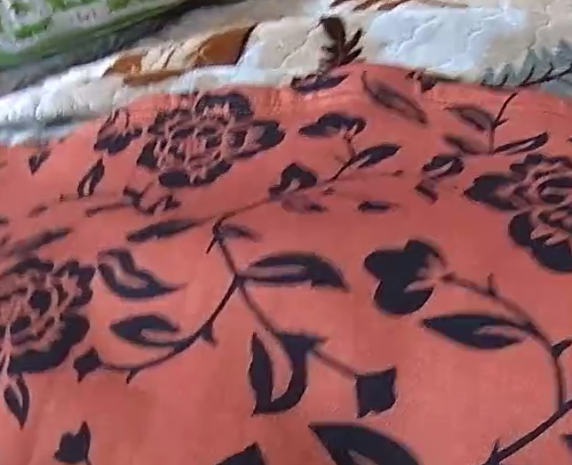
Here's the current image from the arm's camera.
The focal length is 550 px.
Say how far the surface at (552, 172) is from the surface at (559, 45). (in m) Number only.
0.154
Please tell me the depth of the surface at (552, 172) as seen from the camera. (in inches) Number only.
7.8
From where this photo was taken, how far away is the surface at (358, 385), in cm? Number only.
14.0
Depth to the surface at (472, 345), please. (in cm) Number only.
14.0
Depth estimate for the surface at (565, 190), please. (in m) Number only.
0.184
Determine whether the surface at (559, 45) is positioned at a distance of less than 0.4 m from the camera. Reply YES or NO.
YES
